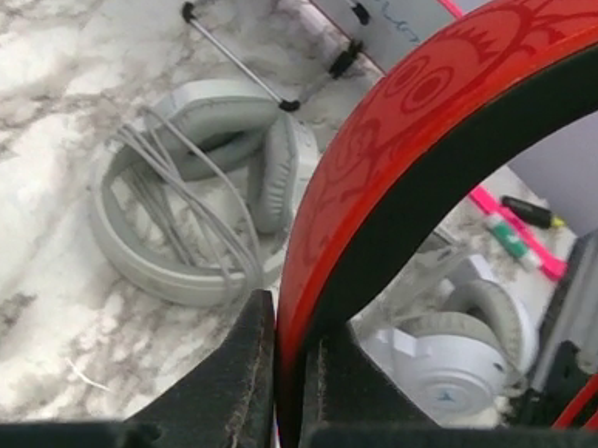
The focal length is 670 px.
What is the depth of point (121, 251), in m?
0.499
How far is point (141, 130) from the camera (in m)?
0.533
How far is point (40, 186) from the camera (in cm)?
52.5
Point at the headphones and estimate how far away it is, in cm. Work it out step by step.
Pixel: (214, 128)
Opposite edges: (161, 299), (235, 81)
Size in the image = sqrt((235 - 161)^2 + (299 - 81)^2) = 230 px
Real size ≈ 18.9 cm
Depth = focal length * real size / size in the image = 670 * 18.9 / 230 = 55.1 cm
